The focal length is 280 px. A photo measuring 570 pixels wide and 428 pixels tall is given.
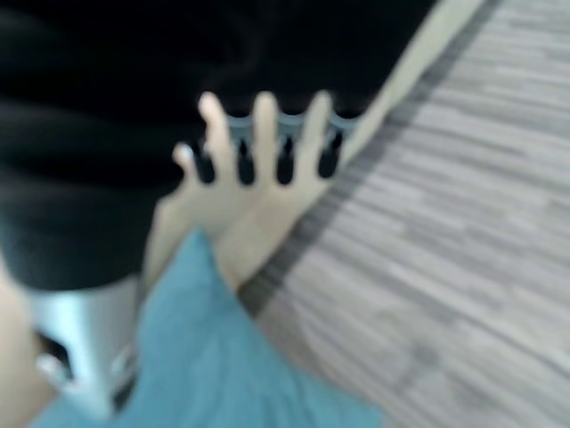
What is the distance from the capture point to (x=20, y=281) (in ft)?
0.228

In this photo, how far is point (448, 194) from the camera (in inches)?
24.46

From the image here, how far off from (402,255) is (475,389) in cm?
24.1

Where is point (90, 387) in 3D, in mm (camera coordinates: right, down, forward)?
(-59, 52, 91)

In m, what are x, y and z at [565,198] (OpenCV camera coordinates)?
(0.586, -0.058, 0.553)

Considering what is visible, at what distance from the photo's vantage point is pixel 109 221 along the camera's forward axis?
66mm

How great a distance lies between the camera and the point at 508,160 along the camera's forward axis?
636 millimetres

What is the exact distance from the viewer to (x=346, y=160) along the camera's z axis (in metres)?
0.751

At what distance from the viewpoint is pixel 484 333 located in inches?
18.08

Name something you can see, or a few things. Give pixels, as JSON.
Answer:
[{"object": "cushion", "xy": [213, 357]}]

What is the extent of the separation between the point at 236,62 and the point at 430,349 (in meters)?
0.538

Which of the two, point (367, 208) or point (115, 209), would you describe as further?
point (367, 208)

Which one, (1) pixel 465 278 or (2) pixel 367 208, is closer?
(1) pixel 465 278

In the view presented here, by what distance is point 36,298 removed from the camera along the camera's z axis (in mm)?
73

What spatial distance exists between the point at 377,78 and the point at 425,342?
512mm

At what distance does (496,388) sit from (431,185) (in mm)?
406

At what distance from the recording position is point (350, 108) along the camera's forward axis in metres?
0.092

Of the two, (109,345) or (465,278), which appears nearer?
(109,345)
